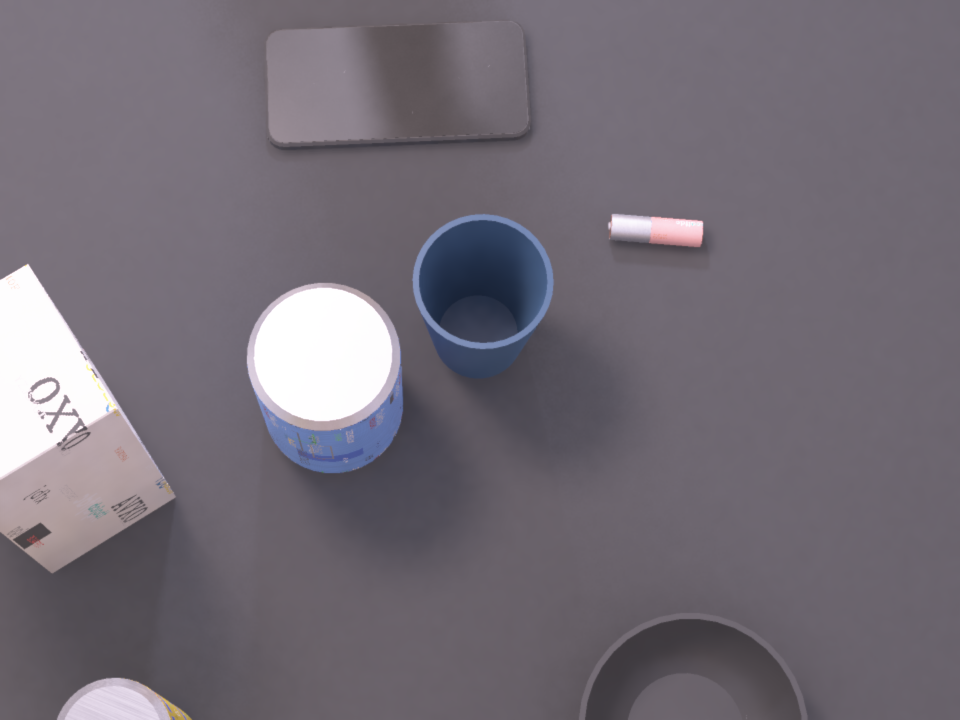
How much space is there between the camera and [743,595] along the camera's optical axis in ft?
3.344

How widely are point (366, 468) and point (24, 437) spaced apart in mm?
247

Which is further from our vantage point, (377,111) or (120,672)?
(377,111)

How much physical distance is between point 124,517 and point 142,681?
85 millimetres

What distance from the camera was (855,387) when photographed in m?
1.050

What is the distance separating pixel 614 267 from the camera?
1.064m

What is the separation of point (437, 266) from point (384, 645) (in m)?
0.199

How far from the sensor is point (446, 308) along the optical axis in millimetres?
1048

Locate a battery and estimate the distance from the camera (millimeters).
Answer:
(655, 230), 1055 millimeters

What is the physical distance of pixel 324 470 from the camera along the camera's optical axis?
101.9 centimetres

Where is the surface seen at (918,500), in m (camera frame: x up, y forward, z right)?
(-0.075, 1.035, 0.234)

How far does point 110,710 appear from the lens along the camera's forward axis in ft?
2.833

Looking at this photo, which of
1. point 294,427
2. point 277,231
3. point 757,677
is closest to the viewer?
point 294,427

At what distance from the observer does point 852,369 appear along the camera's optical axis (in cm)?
105.3

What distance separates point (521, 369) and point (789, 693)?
22.2cm

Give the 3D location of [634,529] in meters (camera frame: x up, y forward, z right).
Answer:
(-0.090, 1.027, 0.082)

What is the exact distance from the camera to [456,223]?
0.963 meters

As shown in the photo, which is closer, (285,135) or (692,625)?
(692,625)
